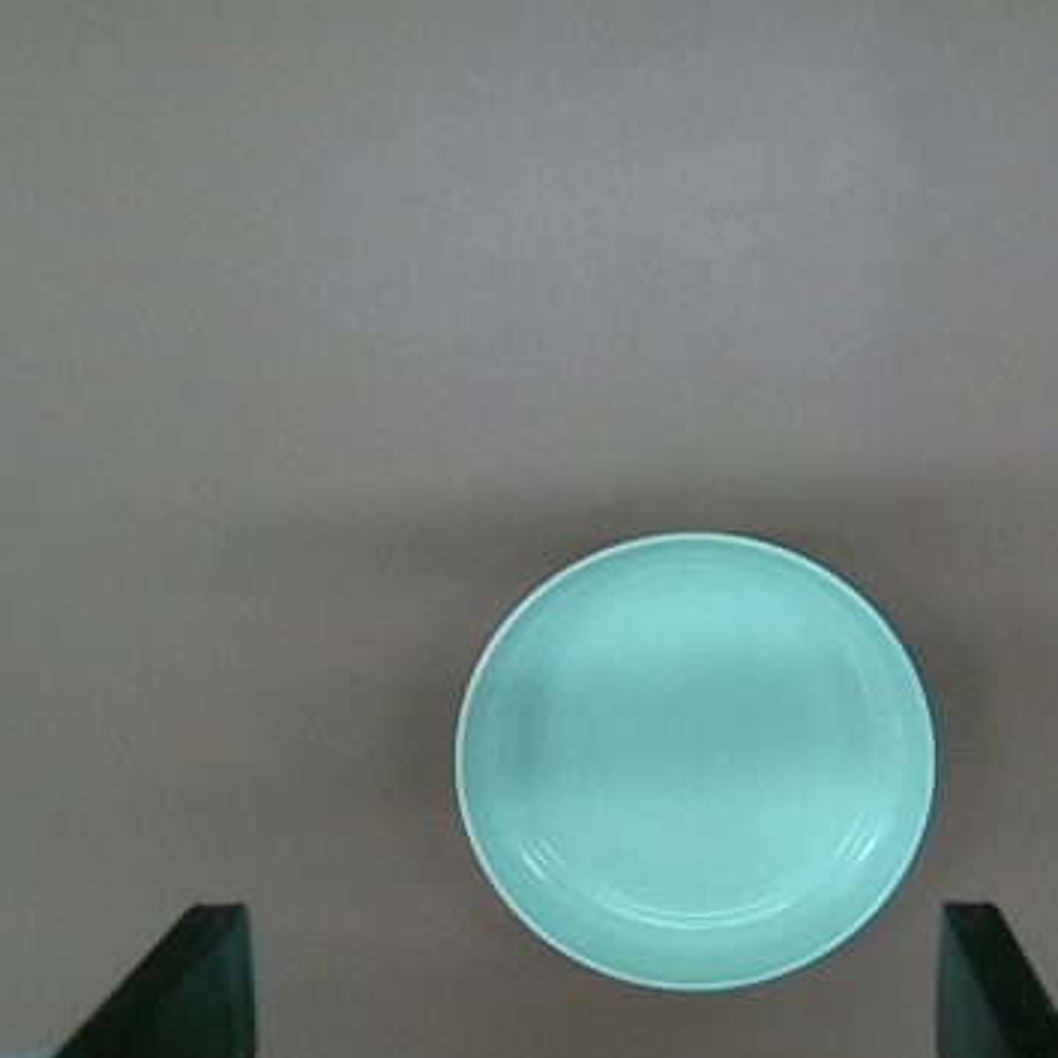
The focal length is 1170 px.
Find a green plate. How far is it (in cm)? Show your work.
Pixel: (699, 744)
Opposite edges: (457, 761), (933, 761)
Span in pixels = 933 - 457 = 476 px
True span ≈ 19.6 cm
Distance = focal length × true span / span in pixels = 1170 × 19.6 / 476 = 48.2 cm
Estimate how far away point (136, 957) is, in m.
0.514
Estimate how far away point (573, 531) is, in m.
0.490
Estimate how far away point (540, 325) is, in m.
0.478
